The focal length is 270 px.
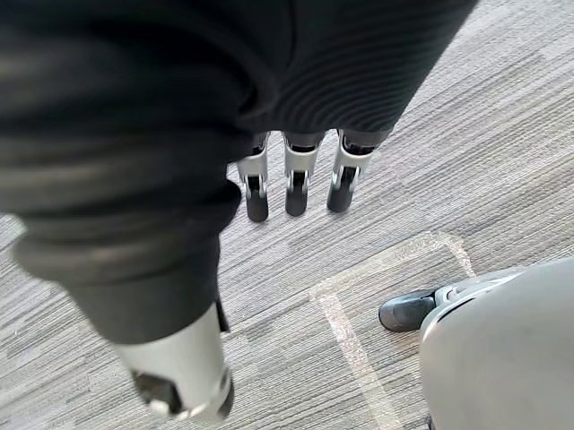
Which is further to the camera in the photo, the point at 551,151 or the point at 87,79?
the point at 551,151

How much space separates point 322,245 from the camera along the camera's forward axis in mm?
606

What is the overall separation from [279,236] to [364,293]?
226 mm

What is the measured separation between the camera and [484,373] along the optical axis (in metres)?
0.159

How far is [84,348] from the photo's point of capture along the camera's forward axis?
2.541 ft

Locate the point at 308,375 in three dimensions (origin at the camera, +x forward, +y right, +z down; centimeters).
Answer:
(56.5, 6.2, 31.2)

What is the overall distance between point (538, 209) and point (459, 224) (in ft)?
0.433

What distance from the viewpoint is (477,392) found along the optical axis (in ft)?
0.535

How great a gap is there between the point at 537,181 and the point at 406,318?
1.165 feet

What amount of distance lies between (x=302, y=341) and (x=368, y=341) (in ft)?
0.440

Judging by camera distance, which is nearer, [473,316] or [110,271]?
[110,271]

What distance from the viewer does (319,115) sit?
0.248ft

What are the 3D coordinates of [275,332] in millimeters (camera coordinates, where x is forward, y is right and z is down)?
(603, -6, 238)

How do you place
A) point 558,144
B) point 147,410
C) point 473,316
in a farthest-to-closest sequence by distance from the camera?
point 147,410
point 558,144
point 473,316

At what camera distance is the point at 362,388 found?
20.80 inches

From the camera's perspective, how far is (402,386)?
0.507m

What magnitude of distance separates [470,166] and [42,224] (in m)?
0.660

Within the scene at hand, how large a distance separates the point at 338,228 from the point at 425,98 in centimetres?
34.1

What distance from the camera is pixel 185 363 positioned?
2.58 inches

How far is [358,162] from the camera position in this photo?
13.4 cm

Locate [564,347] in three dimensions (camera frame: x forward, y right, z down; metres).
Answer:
(0.118, 0.128, 0.054)

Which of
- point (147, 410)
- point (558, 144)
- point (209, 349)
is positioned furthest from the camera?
point (147, 410)

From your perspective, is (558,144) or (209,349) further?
(558,144)
